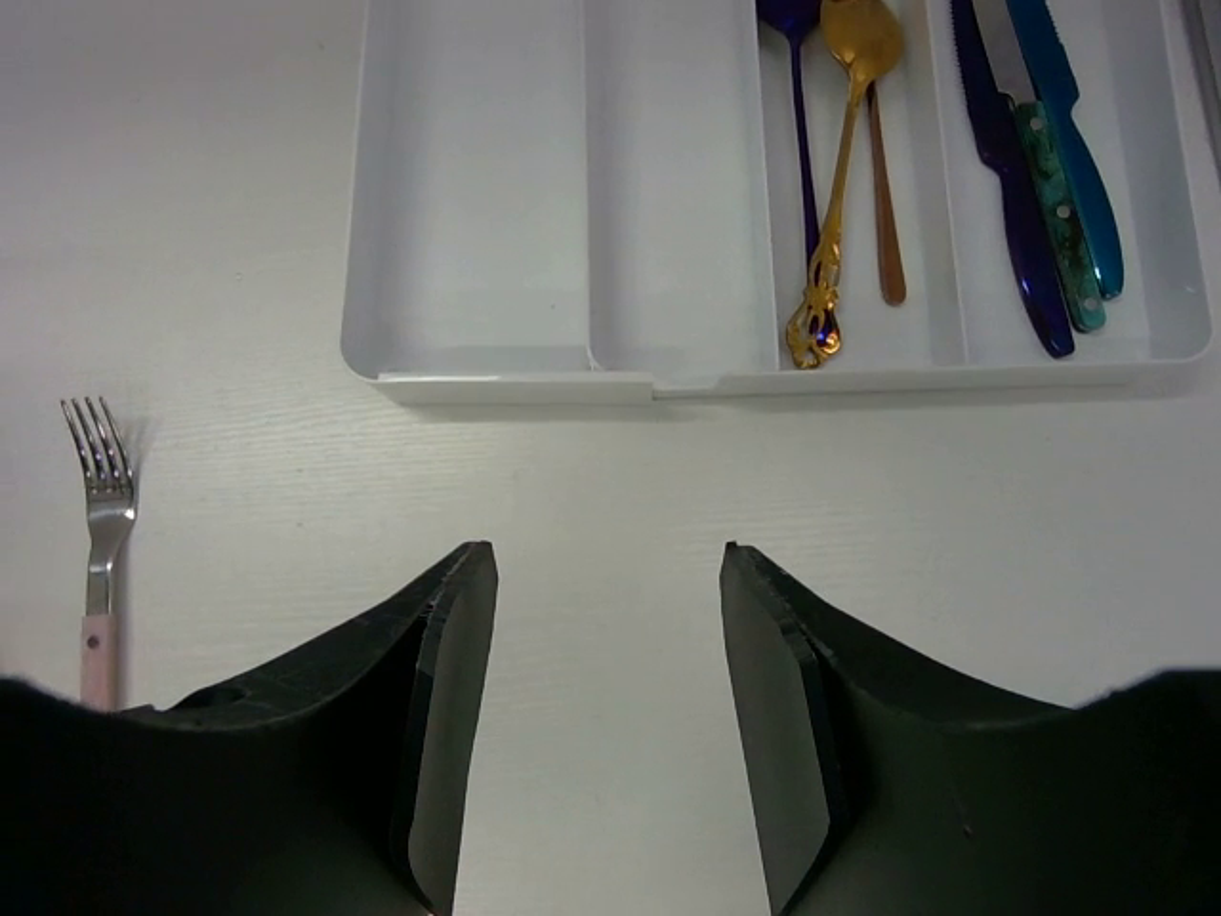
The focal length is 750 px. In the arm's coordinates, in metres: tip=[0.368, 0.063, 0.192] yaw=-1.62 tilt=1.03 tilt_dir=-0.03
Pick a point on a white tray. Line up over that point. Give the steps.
White tray: pixel (579, 201)
Spot straight below the gripper: (625, 574)
Error right in the picture ≈ -0.021 m
Error up in the picture ≈ 0.178 m
Picture right, in the arm's axes = (cos(yaw), sin(yaw)) = (cos(-1.62), sin(-1.62)) = (-0.049, -0.999)
Picture up, in the arm's axes = (-sin(yaw), cos(yaw)) = (0.999, -0.049)
Move = error right × picture right + error up × picture up = -0.021 × (-0.049, -0.999) + 0.178 × (0.999, -0.049) = (0.179, 0.012) m
Target = tip + move = (0.368, 0.063) + (0.179, 0.012) = (0.547, 0.075) m
Distance to move = √(0.179² + 0.012²) = 0.179 m
Already lined up (within 0.02 m)? 0.179 ≥ 0.02, so no
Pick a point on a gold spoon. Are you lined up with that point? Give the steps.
Gold spoon: pixel (863, 33)
Spot straight below the gripper: (625, 574)
Error right in the picture ≈ 0.117 m
Error up in the picture ≈ 0.253 m
Picture right, in the arm's axes = (cos(yaw), sin(yaw)) = (cos(-1.62), sin(-1.62)) = (-0.049, -0.999)
Picture up, in the arm's axes = (-sin(yaw), cos(yaw)) = (0.999, -0.049)
Move = error right × picture right + error up × picture up = 0.117 × (-0.049, -0.999) + 0.253 × (0.999, -0.049) = (0.247, -0.129) m
Target = tip + move = (0.368, 0.063) + (0.247, -0.129) = (0.615, -0.066) m
Distance to move = √(0.247² + (-0.129)²) = 0.279 m
Lined up (within 0.02 m)? 0.279 ≥ 0.02, so no
